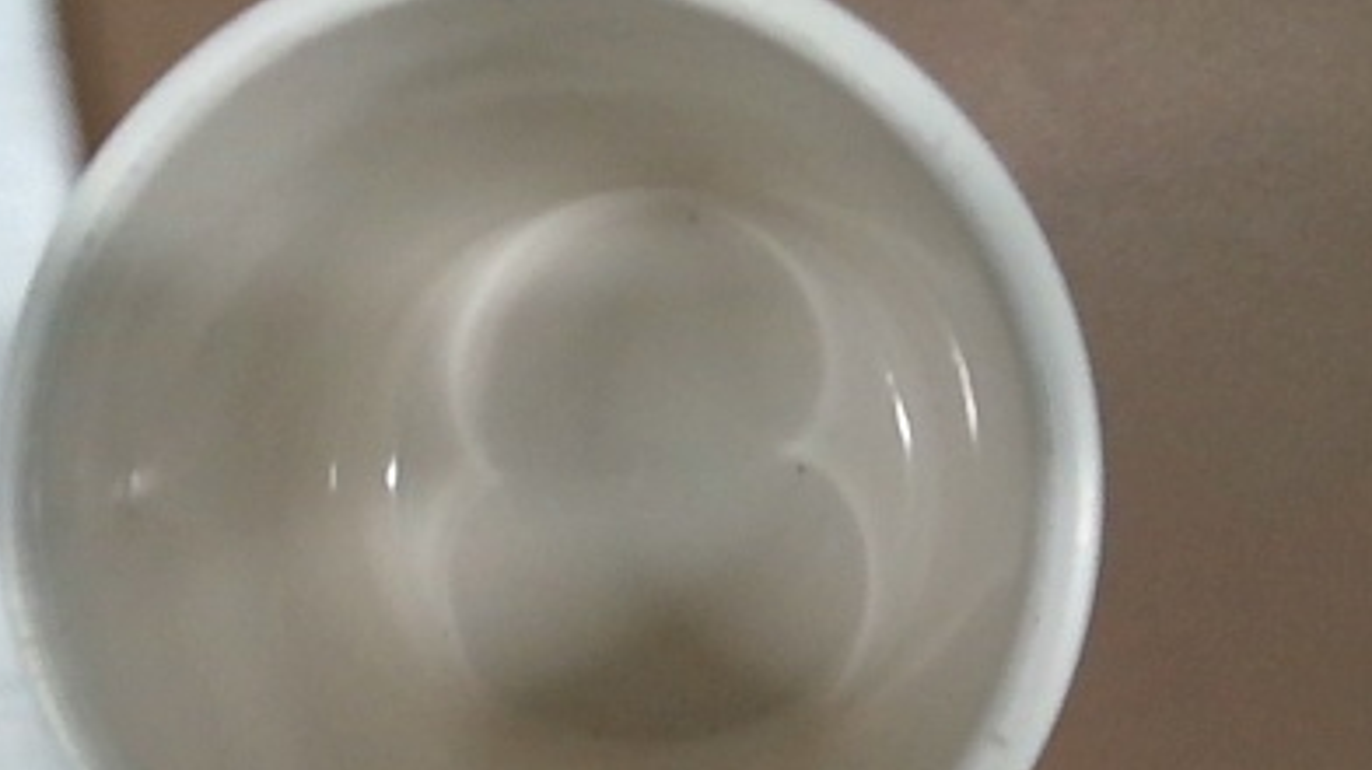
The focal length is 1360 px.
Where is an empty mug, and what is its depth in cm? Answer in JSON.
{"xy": [547, 477], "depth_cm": 21.2}
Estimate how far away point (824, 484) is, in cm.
20.8
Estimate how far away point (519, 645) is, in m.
0.214
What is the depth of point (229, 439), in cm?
14.9
